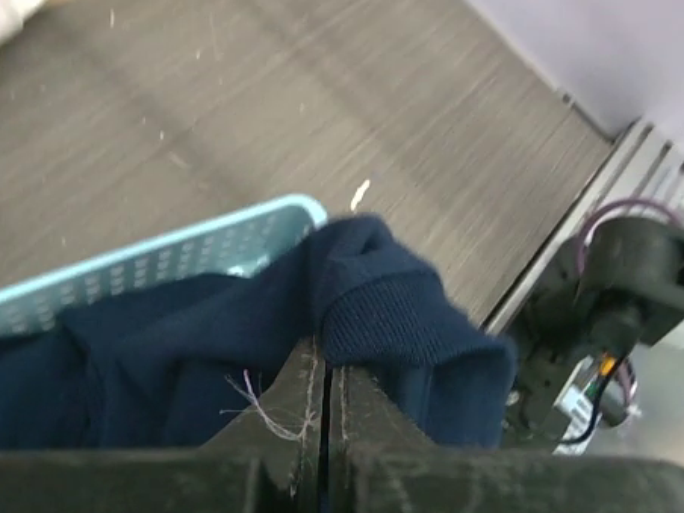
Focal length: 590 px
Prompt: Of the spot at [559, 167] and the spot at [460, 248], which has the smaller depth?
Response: Looks like the spot at [460, 248].

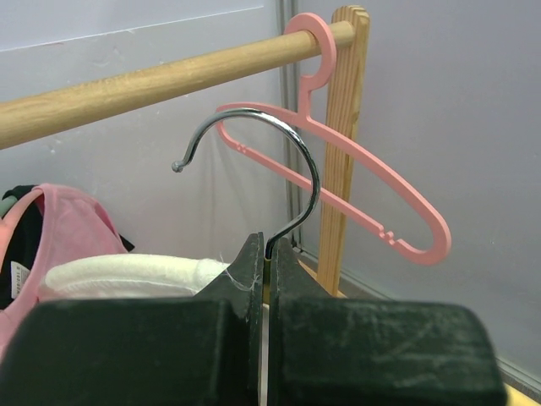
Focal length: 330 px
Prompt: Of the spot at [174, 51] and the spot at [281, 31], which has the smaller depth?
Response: Looks like the spot at [174, 51].

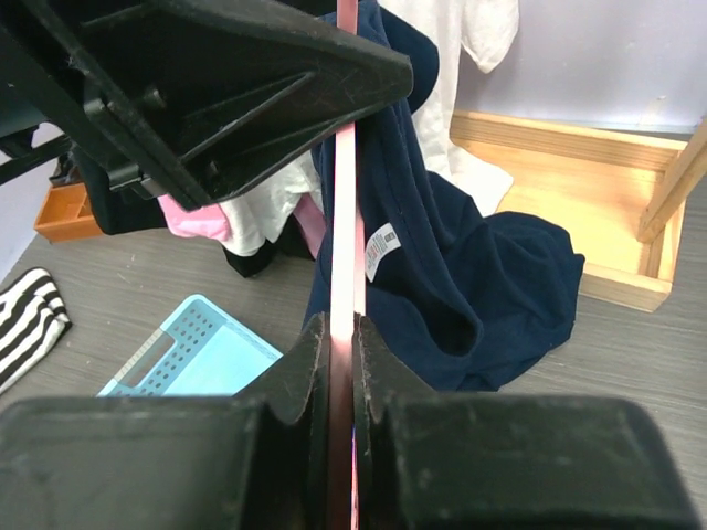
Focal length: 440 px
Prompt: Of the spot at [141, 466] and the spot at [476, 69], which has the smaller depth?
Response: Looks like the spot at [141, 466].

